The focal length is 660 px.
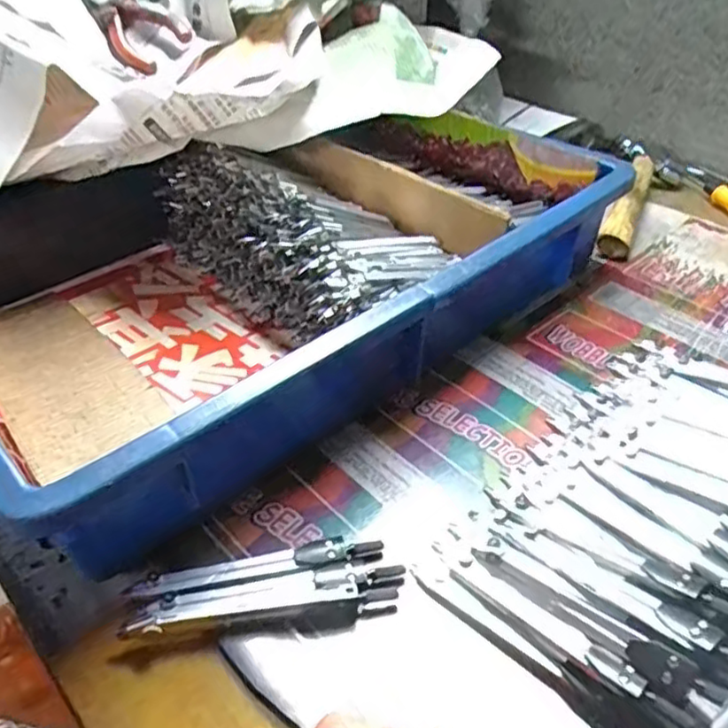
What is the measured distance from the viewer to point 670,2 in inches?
21.81

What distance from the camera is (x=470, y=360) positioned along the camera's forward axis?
423 millimetres

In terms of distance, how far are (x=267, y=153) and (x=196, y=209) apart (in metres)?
0.067

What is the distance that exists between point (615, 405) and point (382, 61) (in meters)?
0.316

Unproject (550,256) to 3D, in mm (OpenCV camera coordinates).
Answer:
(120, -69, 428)

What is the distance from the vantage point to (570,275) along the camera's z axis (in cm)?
48.0

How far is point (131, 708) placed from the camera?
26.4 centimetres

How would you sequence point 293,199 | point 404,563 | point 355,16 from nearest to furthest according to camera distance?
point 404,563 < point 293,199 < point 355,16

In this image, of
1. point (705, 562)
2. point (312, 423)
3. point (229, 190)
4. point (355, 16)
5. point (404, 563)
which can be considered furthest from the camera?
point (355, 16)

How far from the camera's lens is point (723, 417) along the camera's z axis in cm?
33.2

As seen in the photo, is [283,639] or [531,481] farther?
[531,481]

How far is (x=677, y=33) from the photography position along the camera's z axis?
0.560m

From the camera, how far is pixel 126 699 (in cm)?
26.7

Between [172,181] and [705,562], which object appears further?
[172,181]

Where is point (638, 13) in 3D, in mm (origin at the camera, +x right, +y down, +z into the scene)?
(238, -305, 578)

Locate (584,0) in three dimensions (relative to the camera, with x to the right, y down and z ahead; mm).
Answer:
(203, -334, 611)

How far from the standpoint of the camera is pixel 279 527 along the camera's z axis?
327 mm

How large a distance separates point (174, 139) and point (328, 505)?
0.877 feet

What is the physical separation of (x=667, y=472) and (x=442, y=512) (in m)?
0.107

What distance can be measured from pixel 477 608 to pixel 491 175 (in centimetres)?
35.5

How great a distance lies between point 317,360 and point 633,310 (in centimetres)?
25.5

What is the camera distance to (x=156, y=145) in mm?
443
